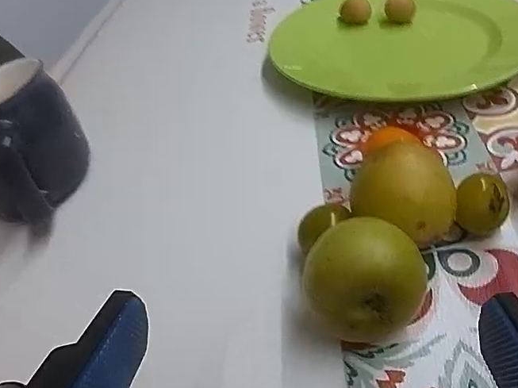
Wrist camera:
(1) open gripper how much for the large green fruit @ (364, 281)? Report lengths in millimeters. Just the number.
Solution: 46
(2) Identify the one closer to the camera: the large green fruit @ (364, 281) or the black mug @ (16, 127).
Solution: large green fruit
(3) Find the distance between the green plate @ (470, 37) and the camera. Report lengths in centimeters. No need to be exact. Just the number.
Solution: 38
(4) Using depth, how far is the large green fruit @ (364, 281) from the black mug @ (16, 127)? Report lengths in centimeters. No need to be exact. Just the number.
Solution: 23
